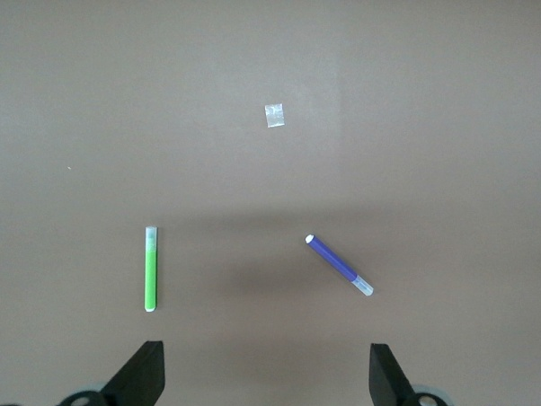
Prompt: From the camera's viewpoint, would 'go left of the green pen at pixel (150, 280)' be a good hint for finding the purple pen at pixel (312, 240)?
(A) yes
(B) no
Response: B

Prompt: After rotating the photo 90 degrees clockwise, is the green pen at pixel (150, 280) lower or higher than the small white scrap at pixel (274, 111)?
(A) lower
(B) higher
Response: B

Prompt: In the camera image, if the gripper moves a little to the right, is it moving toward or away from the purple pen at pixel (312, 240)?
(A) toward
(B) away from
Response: A

